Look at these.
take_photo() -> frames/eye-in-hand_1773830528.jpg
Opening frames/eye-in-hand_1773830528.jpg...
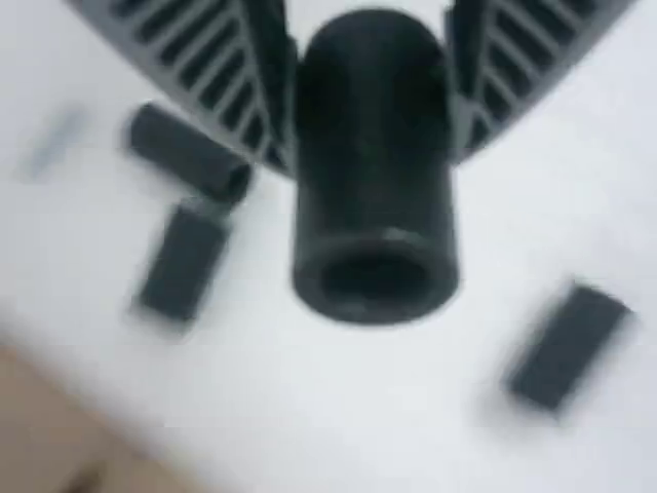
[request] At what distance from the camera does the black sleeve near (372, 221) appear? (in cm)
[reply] About 10.5 centimeters
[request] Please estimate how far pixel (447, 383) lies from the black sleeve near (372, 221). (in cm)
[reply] About 17.8 centimeters
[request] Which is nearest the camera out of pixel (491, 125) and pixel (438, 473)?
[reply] Pixel (491, 125)
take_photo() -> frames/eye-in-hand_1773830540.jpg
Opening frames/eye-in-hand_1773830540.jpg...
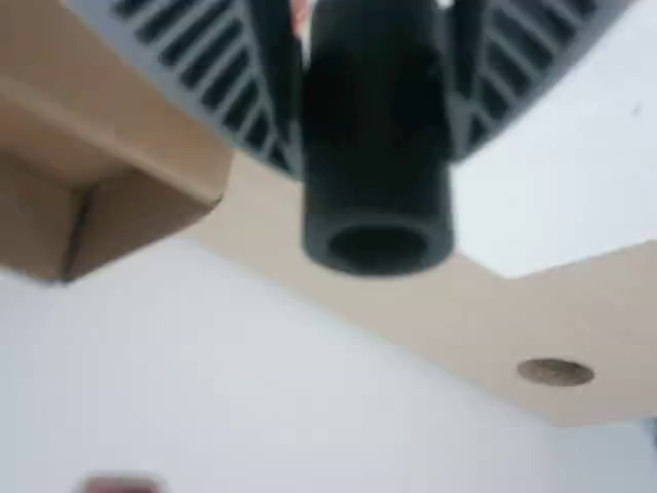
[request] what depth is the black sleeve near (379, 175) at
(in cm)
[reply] About 11.5 centimeters
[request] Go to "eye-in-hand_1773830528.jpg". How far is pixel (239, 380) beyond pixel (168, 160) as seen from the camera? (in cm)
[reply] About 4.5 centimeters
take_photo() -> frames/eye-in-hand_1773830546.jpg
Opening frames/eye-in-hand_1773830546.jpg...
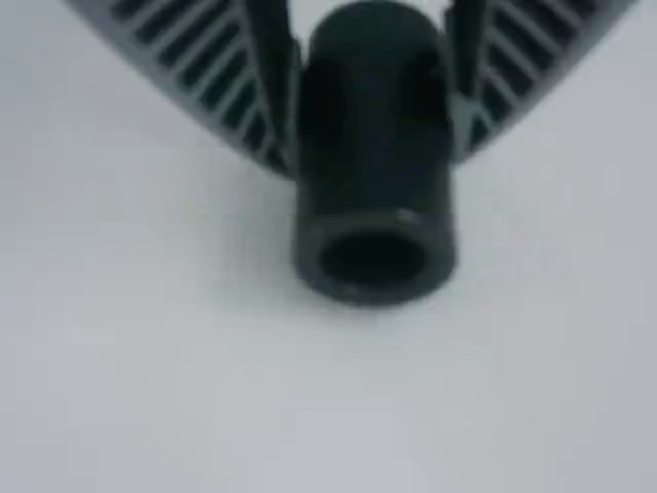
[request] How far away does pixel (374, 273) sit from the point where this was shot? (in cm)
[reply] About 13.5 centimeters
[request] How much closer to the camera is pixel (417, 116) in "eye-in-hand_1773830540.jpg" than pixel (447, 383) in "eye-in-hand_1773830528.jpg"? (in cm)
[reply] 13.4 centimeters
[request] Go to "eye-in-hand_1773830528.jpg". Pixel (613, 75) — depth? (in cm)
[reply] About 23.7 centimeters
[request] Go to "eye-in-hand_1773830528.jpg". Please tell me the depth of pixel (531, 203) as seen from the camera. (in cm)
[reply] About 24.2 centimeters
